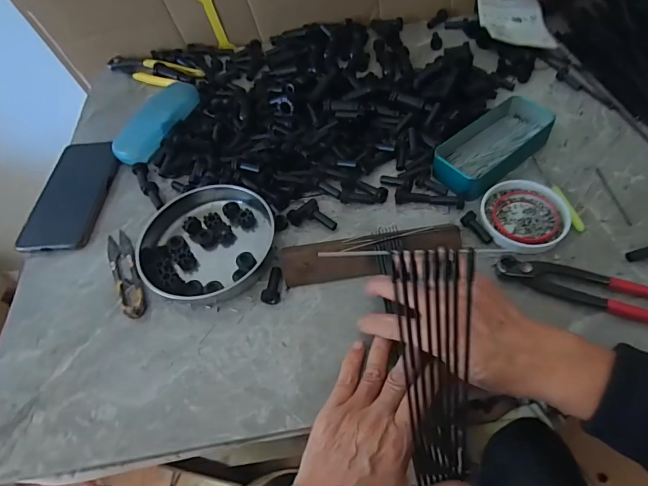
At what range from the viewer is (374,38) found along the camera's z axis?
2.232ft

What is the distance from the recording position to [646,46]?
543mm

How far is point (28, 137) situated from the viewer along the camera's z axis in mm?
1504

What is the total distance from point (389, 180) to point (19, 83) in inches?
59.65

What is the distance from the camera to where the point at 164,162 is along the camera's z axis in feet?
1.80

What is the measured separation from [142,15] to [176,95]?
7.46 inches

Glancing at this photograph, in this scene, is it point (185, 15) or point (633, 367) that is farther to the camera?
point (185, 15)

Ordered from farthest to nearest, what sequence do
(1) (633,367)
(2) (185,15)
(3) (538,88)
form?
(2) (185,15)
(3) (538,88)
(1) (633,367)

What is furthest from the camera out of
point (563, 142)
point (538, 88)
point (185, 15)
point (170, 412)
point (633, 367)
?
point (185, 15)

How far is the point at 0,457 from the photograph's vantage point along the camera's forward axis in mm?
369

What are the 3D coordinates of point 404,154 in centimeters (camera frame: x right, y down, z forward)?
(10.0, -11.0, 50.0)

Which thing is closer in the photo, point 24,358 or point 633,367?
point 633,367

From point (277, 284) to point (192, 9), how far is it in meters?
0.51

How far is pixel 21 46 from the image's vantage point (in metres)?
1.42

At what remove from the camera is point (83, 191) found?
57.8 centimetres

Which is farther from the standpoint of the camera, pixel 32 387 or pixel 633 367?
pixel 32 387

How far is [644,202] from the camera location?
0.43 metres

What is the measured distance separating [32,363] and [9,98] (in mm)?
1407

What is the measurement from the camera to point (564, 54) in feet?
1.98

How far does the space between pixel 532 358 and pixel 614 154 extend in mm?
348

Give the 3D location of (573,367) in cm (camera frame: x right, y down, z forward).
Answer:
(17.0, 8.4, 26.4)

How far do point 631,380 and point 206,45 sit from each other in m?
0.75

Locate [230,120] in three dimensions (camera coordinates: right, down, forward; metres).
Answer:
(-0.128, -0.170, 0.578)
